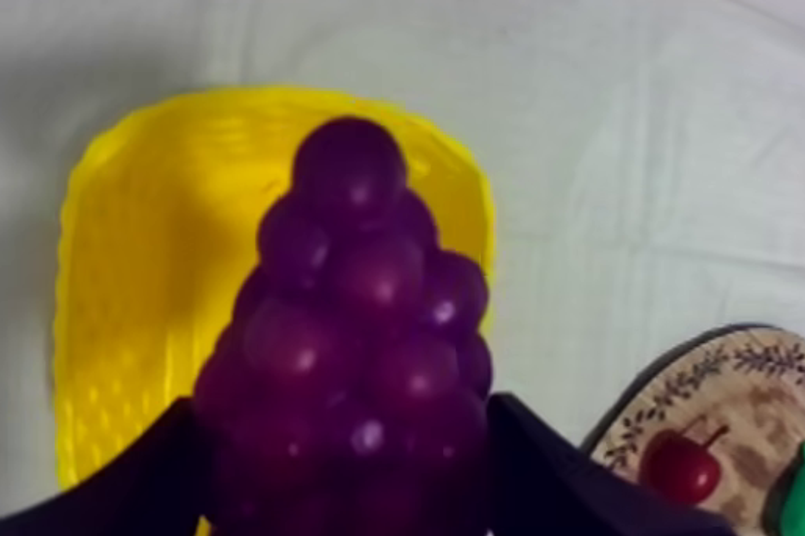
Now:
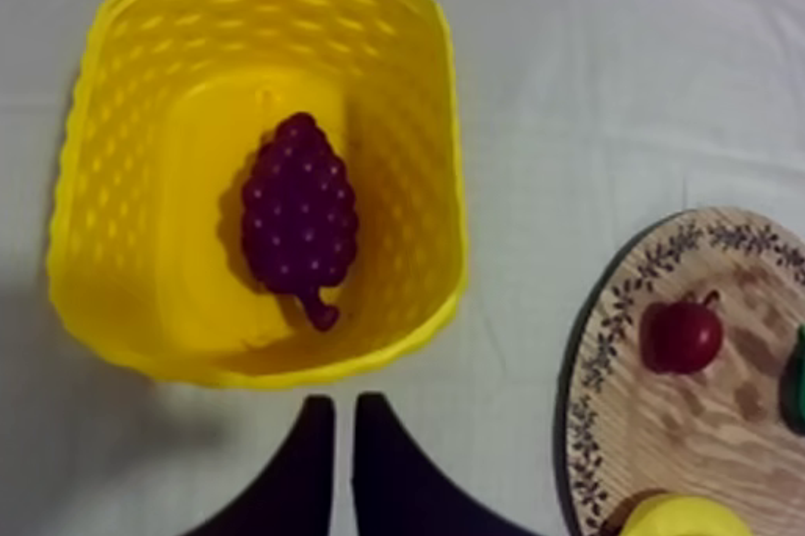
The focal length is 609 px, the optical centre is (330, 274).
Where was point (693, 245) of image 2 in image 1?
[715, 370]
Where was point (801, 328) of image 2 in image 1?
[802, 443]
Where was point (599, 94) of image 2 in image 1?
[654, 193]
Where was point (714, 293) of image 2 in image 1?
[724, 426]
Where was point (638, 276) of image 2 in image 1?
[652, 406]
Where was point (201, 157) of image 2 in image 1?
[206, 270]
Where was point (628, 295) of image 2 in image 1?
[639, 425]
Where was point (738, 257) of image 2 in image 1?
[758, 379]
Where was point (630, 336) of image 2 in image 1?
[631, 463]
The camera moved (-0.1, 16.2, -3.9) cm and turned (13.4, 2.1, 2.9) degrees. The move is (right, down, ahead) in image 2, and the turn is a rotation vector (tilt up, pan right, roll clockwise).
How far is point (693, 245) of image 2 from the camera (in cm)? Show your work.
In image 1: (715, 370)
Lens distortion: too large to triangulate
Estimated depth ≈ 39.4 cm
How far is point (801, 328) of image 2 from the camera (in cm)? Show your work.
In image 1: (802, 443)
Lens distortion: too large to triangulate
Estimated depth ≈ 39.1 cm
